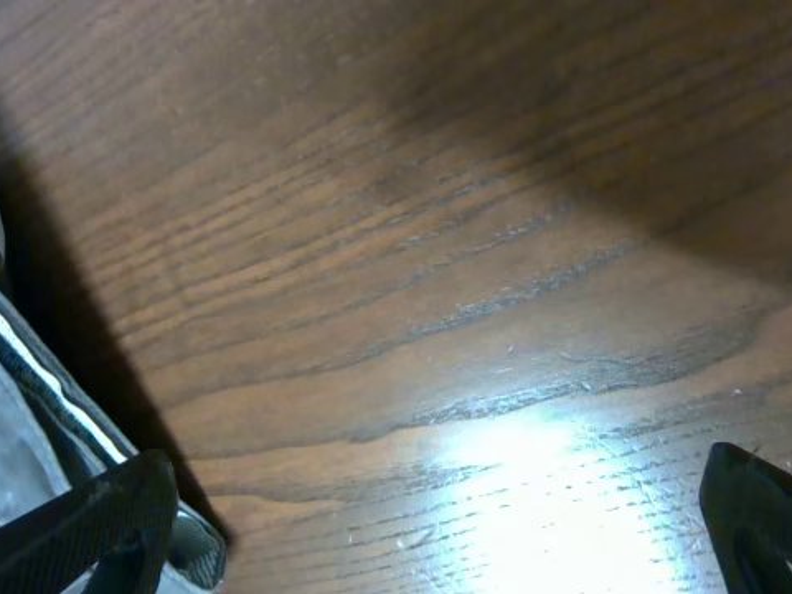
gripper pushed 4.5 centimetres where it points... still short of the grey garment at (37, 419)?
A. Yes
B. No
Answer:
A.
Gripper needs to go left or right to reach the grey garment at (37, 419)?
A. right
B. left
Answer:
B.
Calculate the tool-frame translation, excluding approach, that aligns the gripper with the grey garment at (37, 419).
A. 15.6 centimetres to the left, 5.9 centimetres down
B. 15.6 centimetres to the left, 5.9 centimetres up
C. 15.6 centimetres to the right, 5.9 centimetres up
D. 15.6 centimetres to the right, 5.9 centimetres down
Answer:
A.
